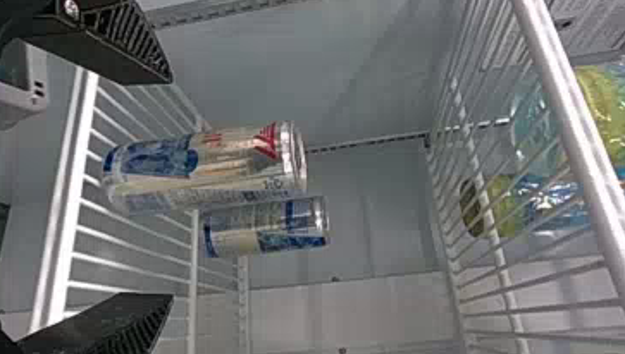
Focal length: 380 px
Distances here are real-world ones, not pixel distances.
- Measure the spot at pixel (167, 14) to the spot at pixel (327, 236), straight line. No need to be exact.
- 247 millimetres
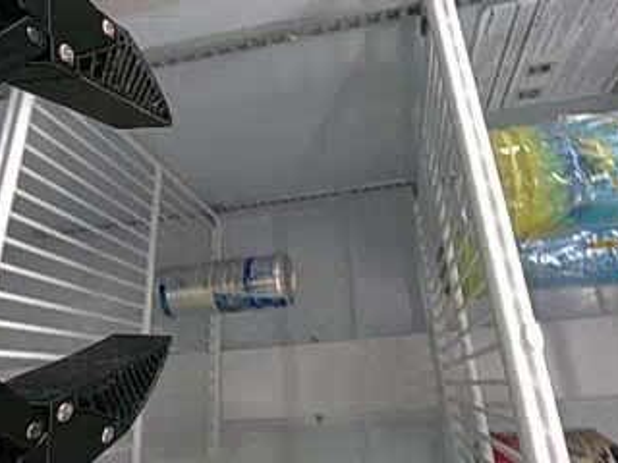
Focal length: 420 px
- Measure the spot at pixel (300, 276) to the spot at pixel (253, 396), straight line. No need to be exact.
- 163 millimetres
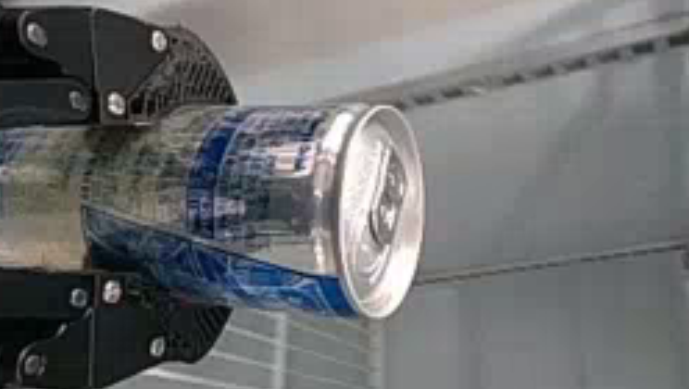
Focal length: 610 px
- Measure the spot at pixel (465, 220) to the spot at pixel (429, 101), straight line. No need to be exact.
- 159 millimetres
